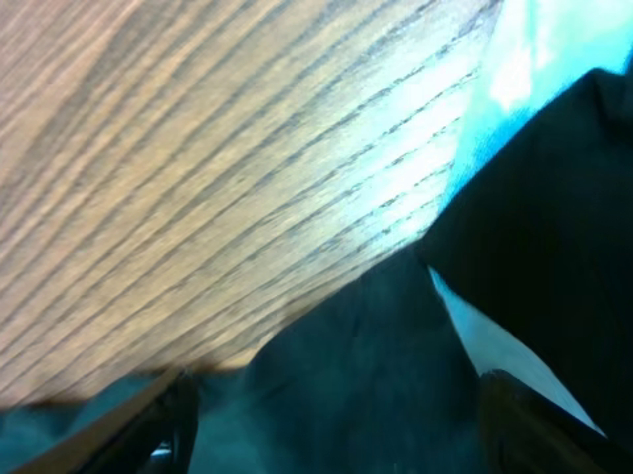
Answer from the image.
<question>what's the real distance the surface at (62, 28) to the surface at (288, 54)
Use a full sentence.</question>
<answer>A straight line from the surface at (62, 28) to the surface at (288, 54) would be 9.4 cm long.</answer>
<question>Depth-wise, which is further back, the surface at (497, 183) or the surface at (62, 28)? Use a full sentence.</question>
<answer>In terms of distance to the camera, between the surface at (497, 183) and the surface at (62, 28) the larger belongs to the surface at (62, 28).</answer>
<question>How far is the surface at (45, 411) from where the picture was taken? Use a full sentence.</question>
<answer>In camera coordinates, the surface at (45, 411) has a depth of 18.0 cm.</answer>
<question>What is the depth value of the surface at (288, 54)? Use a full sentence.</question>
<answer>The distance between the lens and the surface at (288, 54) is 12.8 cm.</answer>
